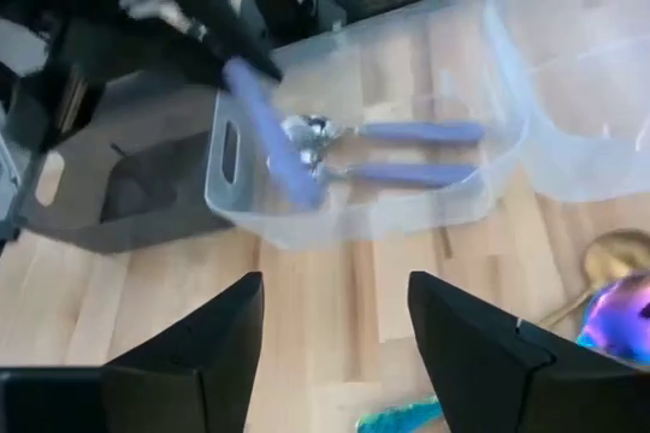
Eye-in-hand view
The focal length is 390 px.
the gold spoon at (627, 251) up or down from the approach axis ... down
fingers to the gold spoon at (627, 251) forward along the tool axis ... 3.9 inches
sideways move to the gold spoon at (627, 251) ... right 6.6 inches
